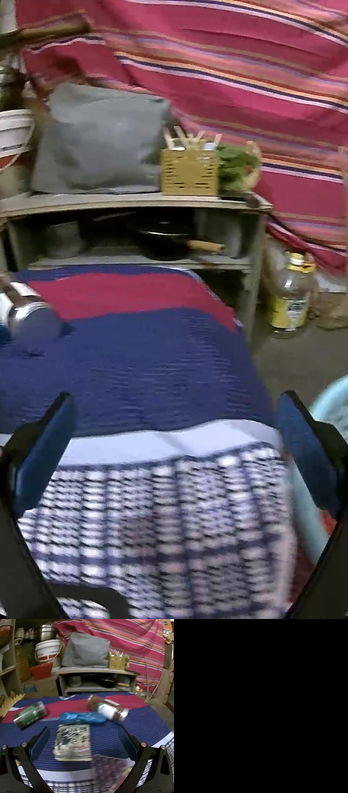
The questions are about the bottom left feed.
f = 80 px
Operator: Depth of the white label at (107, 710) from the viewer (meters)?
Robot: 0.248
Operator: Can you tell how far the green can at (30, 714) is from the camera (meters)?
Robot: 0.232
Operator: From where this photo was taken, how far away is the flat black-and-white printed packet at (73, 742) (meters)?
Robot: 0.195
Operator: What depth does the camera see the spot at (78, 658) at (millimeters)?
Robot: 700
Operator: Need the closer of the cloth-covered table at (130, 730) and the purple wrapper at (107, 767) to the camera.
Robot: purple wrapper
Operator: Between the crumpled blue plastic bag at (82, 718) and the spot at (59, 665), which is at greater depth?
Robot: spot at (59, 665)
